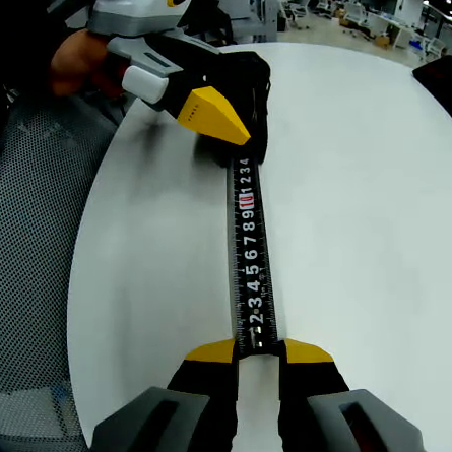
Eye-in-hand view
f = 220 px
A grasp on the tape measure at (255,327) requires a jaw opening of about twenty-two millimetres.
